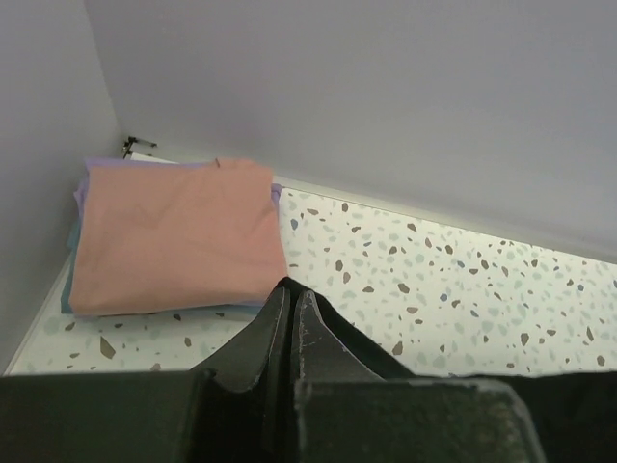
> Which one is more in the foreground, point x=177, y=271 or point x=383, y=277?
Point x=177, y=271 is nearer.
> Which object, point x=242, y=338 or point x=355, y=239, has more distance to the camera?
Point x=355, y=239 is the more distant one.
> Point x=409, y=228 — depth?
Point x=409, y=228 sits about 68.5 cm away.
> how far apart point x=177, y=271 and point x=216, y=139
The distance is about 29.0 cm.
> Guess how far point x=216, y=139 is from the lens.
Its depth is about 65.0 cm.
